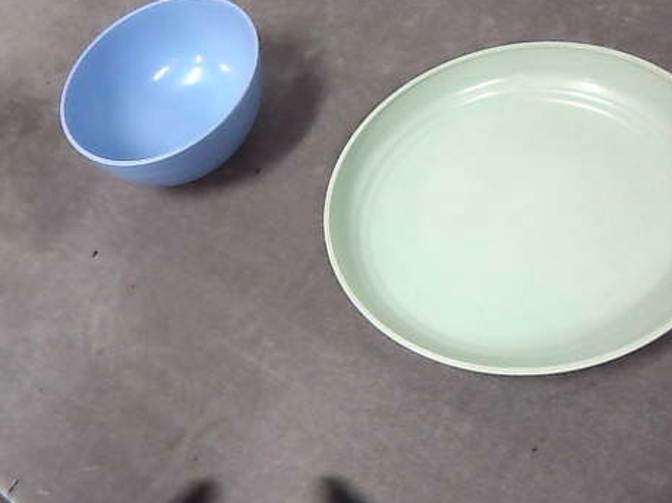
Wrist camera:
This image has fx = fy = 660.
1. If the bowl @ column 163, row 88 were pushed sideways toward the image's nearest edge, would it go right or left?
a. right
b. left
b. left
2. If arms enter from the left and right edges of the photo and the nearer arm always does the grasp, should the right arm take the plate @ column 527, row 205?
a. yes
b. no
a. yes
